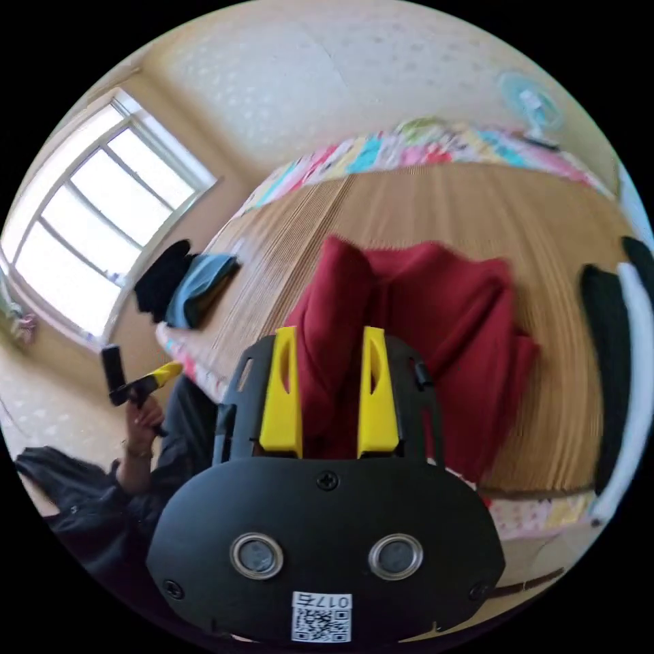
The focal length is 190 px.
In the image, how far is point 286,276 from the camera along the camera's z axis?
403mm

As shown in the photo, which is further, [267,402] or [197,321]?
[197,321]

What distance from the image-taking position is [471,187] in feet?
0.96

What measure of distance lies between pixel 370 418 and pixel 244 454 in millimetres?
48

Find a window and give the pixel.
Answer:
[101, 211]

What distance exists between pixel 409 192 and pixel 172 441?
842 millimetres

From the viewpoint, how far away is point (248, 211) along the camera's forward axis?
2.972ft

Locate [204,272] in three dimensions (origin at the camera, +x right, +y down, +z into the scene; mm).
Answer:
(-412, -204, 555)

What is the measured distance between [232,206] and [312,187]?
3.938ft

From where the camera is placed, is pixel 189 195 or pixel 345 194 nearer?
pixel 345 194

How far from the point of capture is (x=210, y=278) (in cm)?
52.8

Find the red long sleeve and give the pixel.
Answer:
(436, 307)

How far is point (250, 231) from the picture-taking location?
69.8 cm

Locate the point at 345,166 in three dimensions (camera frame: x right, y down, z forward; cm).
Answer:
(7.7, -69.4, 62.0)

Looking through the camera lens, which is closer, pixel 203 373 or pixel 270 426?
pixel 270 426

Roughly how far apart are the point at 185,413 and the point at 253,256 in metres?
0.49

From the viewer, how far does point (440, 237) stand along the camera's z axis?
0.895 ft

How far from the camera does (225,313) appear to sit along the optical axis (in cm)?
46.6

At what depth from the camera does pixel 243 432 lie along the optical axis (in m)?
0.06
